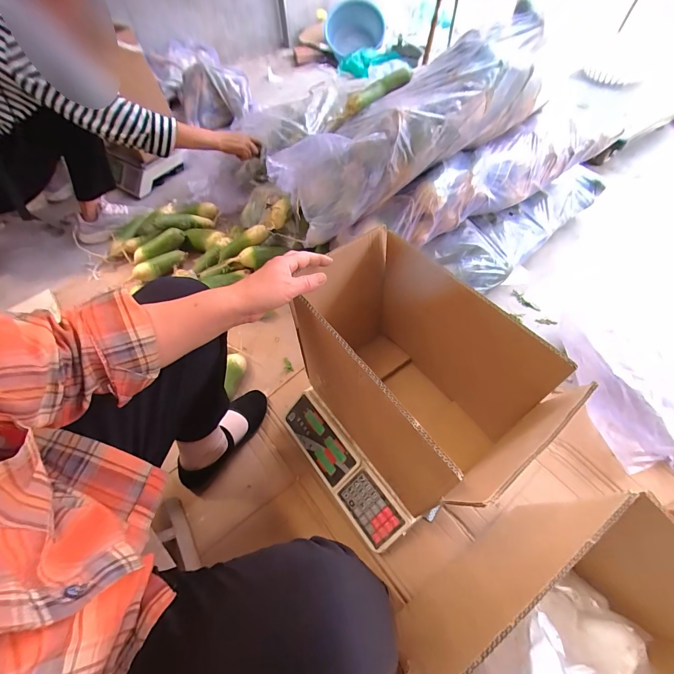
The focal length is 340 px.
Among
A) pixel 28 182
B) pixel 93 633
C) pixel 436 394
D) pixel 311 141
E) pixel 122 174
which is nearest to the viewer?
pixel 93 633

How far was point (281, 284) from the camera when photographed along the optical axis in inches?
16.24

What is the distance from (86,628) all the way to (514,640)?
473 millimetres

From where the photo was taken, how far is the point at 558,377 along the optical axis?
1.356ft

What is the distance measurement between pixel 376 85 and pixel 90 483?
1173 mm

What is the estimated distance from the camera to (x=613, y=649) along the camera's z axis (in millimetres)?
429

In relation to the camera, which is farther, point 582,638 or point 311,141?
point 311,141

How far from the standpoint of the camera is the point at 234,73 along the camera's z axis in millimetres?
1699

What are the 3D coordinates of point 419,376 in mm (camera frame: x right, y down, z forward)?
(170, 81, 692)

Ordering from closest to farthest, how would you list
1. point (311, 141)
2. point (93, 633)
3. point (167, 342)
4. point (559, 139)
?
point (93, 633) → point (167, 342) → point (311, 141) → point (559, 139)

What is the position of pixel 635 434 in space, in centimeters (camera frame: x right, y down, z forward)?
(58.1, 19.0, 65.8)

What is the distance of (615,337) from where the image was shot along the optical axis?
814 millimetres

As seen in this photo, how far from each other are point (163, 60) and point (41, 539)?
2409 mm

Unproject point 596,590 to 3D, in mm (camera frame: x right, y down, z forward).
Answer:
(386, 378, 501)

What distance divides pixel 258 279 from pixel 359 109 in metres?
0.846

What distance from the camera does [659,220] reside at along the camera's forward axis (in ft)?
4.460

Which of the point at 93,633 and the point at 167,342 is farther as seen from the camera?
the point at 167,342

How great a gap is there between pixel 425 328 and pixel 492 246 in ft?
1.524

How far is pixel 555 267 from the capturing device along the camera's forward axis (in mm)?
1083

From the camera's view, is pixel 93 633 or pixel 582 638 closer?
pixel 93 633

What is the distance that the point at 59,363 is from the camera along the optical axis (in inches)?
12.88

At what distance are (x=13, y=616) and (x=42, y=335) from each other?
23.4 centimetres

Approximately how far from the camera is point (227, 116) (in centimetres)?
162.6
